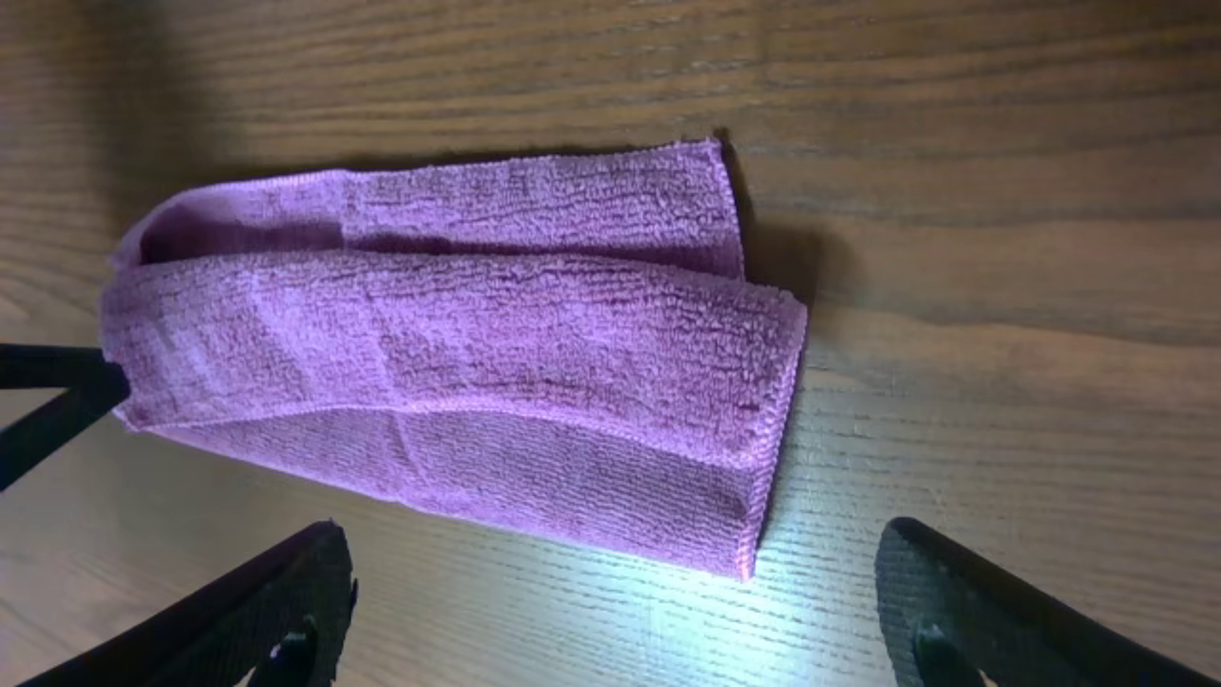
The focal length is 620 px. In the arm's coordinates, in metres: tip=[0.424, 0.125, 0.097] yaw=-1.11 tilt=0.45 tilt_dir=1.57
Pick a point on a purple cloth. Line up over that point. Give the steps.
Purple cloth: at (472, 340)
Spot straight below the gripper: (726, 404)
Offset right in the picture: about -0.084 m
Offset up in the picture: about 0.008 m
Picture right, in the arm's axes = (cos(yaw), sin(yaw)) = (cos(-1.11), sin(-1.11)) = (0.445, -0.896)
Picture up, in the arm's axes = (-sin(yaw), cos(yaw)) = (0.896, 0.445)
Move = offset right * picture right + offset up * picture up = -0.084 * (0.445, -0.896) + 0.008 * (0.896, 0.445) = (-0.030, 0.079) m
Target = tip + move = (0.424, 0.125) + (-0.030, 0.079) = (0.394, 0.204) m
Distance to move = sqrt((-0.030)^2 + 0.079^2) = 0.085 m
Lined up before the move (within 0.02 m)? 0.085 >= 0.02, so no
